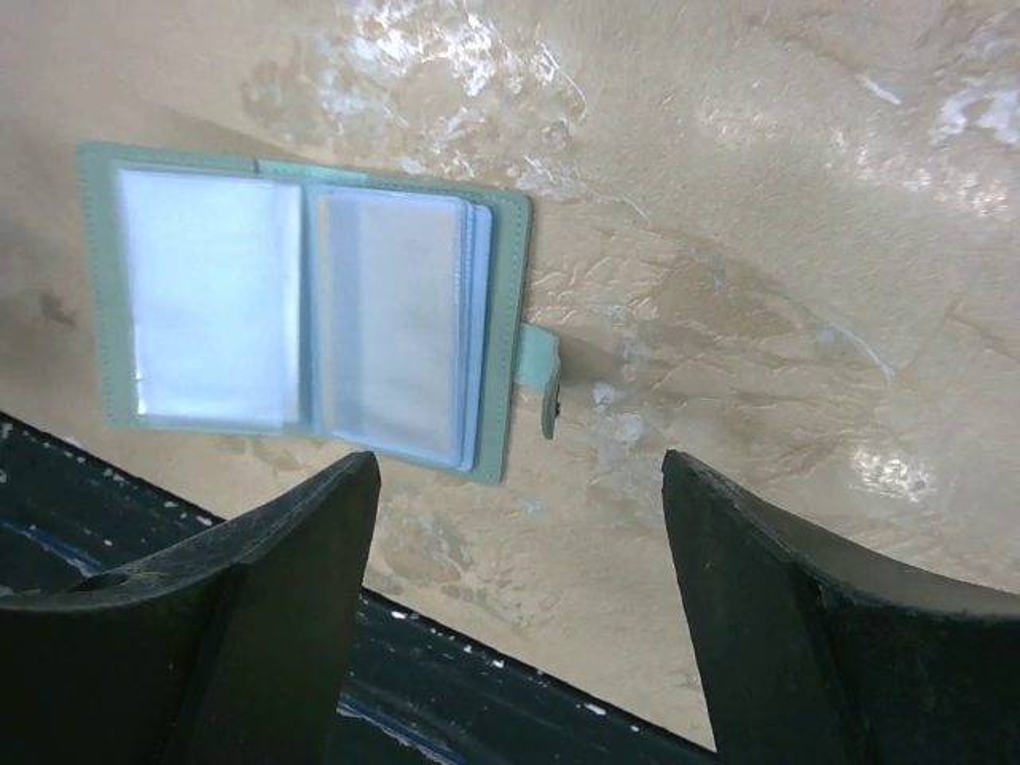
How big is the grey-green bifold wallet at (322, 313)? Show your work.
True size ≈ 16.7 cm
Edge pixels: (93, 284), (556, 344)
Apparent size = √((556 - 93)² + (344 - 284)²) = 467 px
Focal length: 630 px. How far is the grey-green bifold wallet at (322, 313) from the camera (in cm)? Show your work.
Depth = focal length · true size / apparent size = 630 · 16.7 / 467 = 22.5 cm
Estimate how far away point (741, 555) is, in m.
0.097
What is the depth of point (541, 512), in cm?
23.0
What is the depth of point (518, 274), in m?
0.205
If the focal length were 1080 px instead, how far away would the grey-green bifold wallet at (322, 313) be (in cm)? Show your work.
Depth = focal length · true size / apparent size = 1080 · 16.7 / 467 = 38.6 cm
